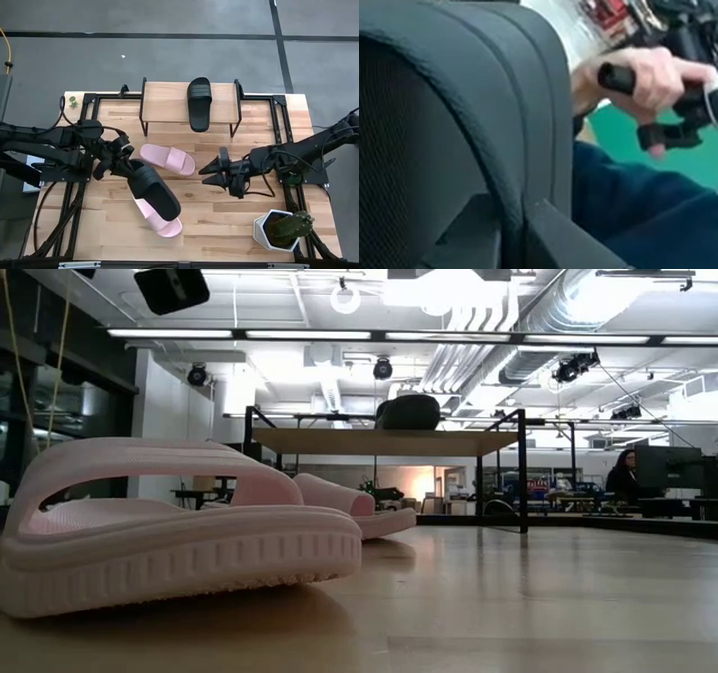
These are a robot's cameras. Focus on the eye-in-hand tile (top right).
(1) Estimate the distance from the camera to the point at <464, 246>. (Unit: cm)
Solution: 8.0cm.
(2) Looking at this photo, what's the depth of the point at <388, 261>, in cm?
Solution: 14.1cm.
(3) Which one's further back, the point at <578, 171> or the point at <439, 266>?
Solution: The point at <578, 171>.
(4) Estimate the camera's range to the point at <409, 190>. (Unit: cm)
Solution: 14.4cm.
(5) From where this photo was taken, how far away is the point at <380, 221>, in cm?
Solution: 13.8cm.
(6) How much is the distance from the point at <388, 261> to the point at <380, 221>, in cm?
Solution: 1.2cm.
(7) The point at <673, 221> is how far from the camera, in cm?
Solution: 91.8cm.
(8) What distance is there between the point at <409, 190> and the point at <464, 246>, in cm?
Solution: 6.8cm.
